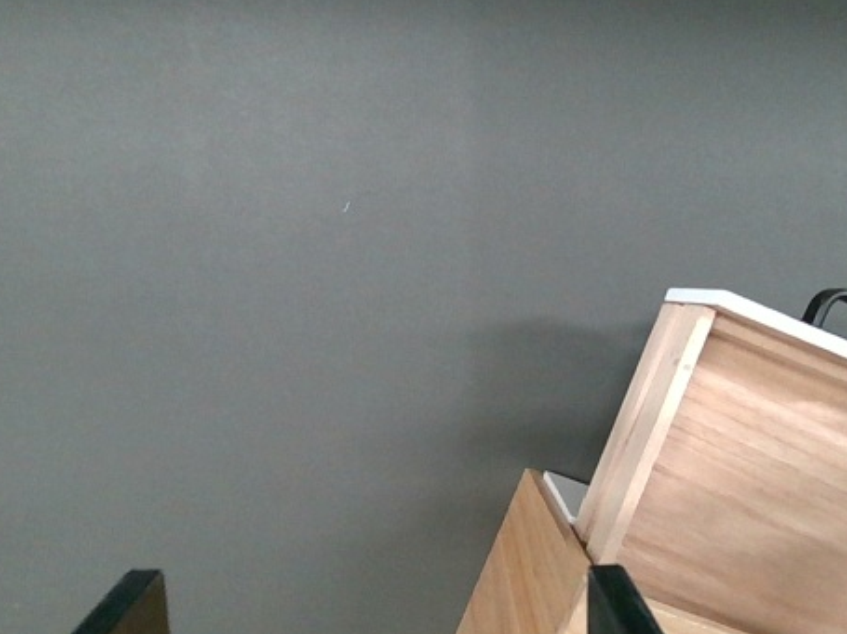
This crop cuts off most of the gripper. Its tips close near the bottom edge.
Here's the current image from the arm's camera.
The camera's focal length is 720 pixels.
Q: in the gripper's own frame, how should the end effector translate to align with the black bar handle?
24.9 cm to the right, 5.5 cm up
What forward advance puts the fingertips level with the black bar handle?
28.2 cm
